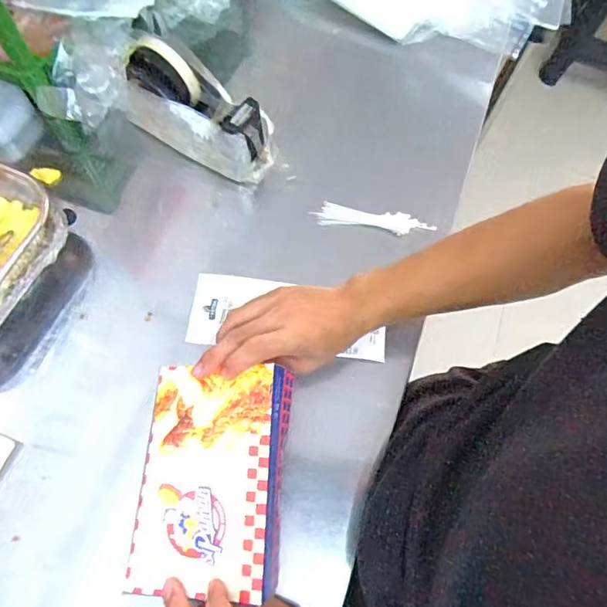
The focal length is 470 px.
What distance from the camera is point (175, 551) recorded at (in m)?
0.359

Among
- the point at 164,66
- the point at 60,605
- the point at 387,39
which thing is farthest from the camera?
the point at 387,39

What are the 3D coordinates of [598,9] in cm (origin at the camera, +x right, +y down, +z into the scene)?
(105.8, -105.2, 168.2)

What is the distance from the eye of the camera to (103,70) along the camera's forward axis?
550 mm

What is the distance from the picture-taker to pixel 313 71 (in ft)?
2.427

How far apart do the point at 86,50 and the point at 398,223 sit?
42.3cm

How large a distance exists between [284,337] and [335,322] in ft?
0.175

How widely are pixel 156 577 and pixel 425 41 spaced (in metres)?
0.702

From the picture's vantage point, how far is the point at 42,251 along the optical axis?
1.537 feet

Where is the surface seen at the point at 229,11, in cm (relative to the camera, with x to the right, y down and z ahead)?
(-10.6, -42.2, 67.8)

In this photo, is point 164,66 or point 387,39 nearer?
point 164,66

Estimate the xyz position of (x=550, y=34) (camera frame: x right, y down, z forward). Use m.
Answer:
(0.371, -0.404, 0.706)

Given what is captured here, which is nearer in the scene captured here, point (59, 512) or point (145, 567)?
point (145, 567)

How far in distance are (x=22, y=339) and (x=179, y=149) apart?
0.911ft

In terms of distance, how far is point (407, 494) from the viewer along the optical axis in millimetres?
403

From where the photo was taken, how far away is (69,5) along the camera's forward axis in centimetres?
57.0

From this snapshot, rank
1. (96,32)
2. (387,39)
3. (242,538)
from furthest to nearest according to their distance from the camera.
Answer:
(387,39), (96,32), (242,538)

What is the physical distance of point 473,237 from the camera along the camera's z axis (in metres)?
0.413

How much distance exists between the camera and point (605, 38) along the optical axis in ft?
5.703

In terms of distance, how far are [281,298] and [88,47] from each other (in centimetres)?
40.8

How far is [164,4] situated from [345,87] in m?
0.286

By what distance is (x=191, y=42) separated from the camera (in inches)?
27.29

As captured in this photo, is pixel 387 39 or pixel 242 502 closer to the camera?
pixel 242 502
